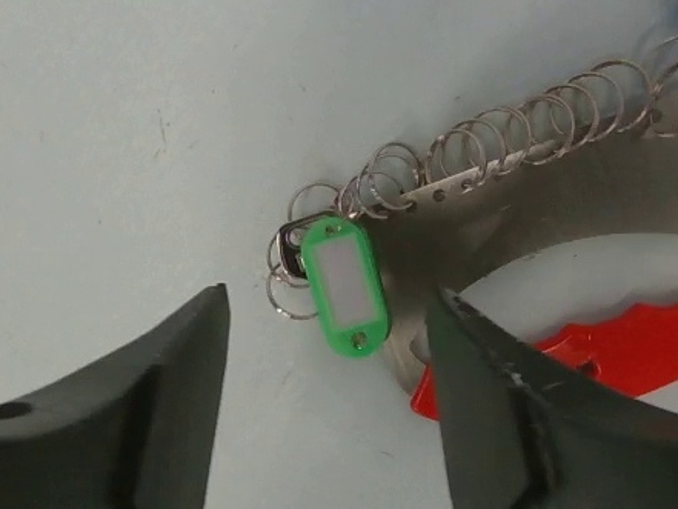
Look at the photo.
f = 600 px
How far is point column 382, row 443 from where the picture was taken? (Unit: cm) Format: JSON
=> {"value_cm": 22.0}
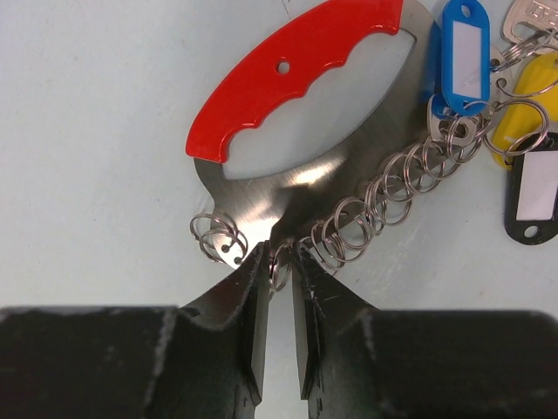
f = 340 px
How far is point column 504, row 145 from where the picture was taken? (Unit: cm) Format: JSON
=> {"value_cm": 14.6}
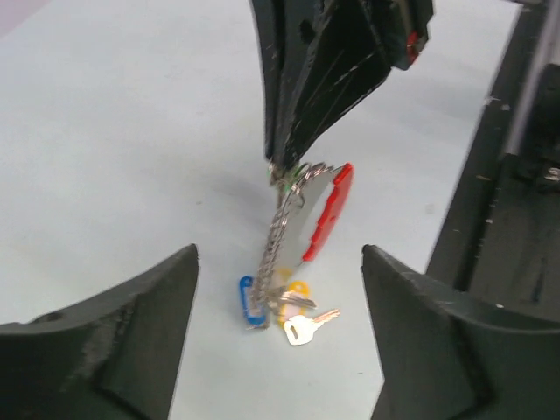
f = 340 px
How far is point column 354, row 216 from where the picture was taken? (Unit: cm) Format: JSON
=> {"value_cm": 37.2}
